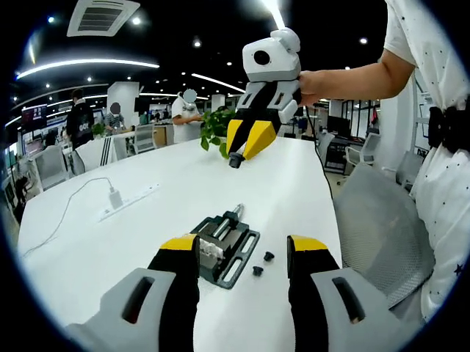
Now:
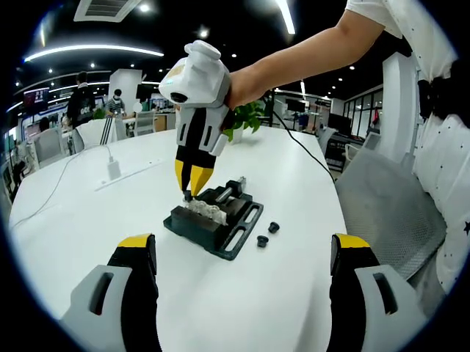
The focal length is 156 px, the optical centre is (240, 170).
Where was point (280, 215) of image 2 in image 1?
[276, 242]
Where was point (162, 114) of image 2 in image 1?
[161, 126]
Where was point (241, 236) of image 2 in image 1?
[238, 266]
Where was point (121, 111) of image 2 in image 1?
[120, 124]
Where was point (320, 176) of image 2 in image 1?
[318, 194]
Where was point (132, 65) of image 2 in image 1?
[129, 78]
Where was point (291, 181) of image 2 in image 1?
[288, 202]
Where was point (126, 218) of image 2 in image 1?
[133, 250]
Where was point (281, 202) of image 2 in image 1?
[277, 228]
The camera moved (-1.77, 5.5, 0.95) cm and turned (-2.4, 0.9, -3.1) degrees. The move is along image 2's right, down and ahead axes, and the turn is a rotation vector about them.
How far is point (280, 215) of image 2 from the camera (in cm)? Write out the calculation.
Match in image 1: (276, 242)
Lens distortion: too large to triangulate
Estimated depth ~ 30.4 cm
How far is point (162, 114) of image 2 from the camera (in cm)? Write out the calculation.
Match in image 1: (161, 126)
Lens distortion: too large to triangulate
Estimated depth ~ 414.4 cm
